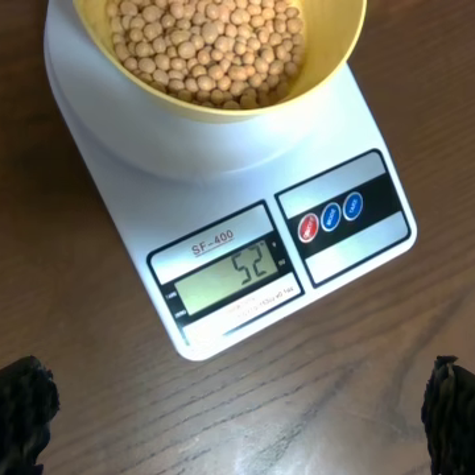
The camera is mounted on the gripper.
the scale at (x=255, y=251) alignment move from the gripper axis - right 1 cm, down 3 cm
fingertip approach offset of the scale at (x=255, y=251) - 13 cm
